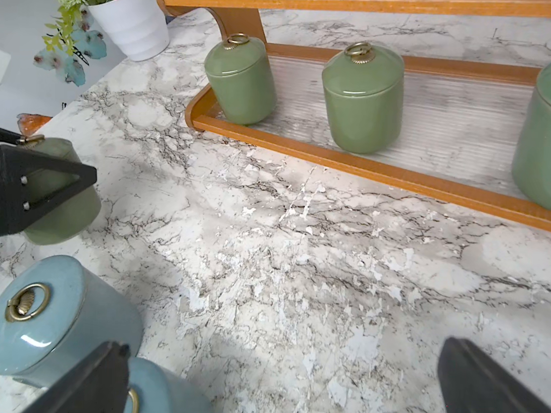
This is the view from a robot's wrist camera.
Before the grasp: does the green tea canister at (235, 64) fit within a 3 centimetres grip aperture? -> No
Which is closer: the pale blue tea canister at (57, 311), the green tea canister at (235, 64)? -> The pale blue tea canister
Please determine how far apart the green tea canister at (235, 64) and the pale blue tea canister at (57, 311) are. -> About 26 centimetres
